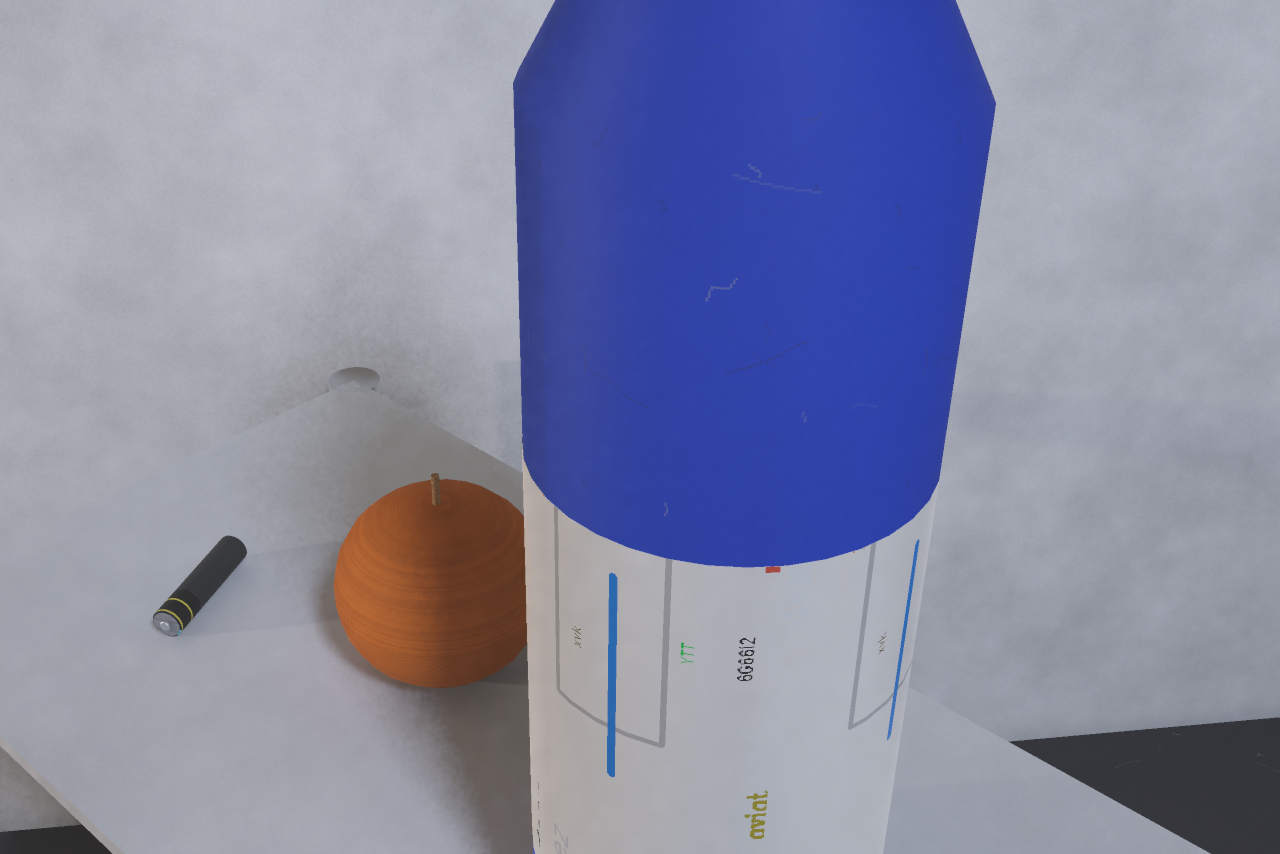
1. What's the camera depth reading for the point at [1033, 834], in mm? Just the number.
434
2. Estimate the distance between the camera and the battery @ [199, 586]. I need it in mm. Just the number.
506
3. The point at [397, 547] closer than 320 mm to the lens? (Y/N)
N.
4. I want to know how far the point at [961, 170] is from the battery @ [199, 586]. I need it in mm. Just the number.
334
5. For this image, determine the depth of the point at [985, 14]. I need it in mm. Just the number.
621
6. Estimate the distance between the camera and the point at [913, 744]. I need it in mm. Just the number.
463
7. how far the point at [1033, 834] from the point at [397, 547]
I need it in mm. Just the number.
202
8. Is the point at [961, 170] at a shallower depth than the point at [989, 655]? (Y/N)
Y.
